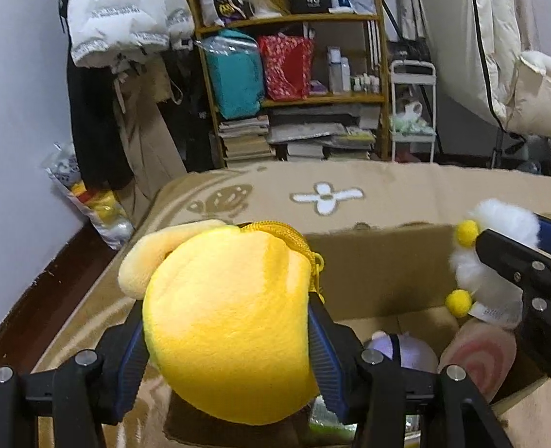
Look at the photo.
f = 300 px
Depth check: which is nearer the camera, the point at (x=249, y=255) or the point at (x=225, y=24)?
The point at (x=249, y=255).
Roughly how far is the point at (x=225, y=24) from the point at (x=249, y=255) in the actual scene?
108.7 cm.
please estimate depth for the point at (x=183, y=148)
114.0 cm.
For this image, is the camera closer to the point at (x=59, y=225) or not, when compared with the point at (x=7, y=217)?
No.
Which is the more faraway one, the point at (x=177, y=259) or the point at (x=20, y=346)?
The point at (x=20, y=346).
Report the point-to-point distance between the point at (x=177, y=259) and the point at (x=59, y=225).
118.9 cm.
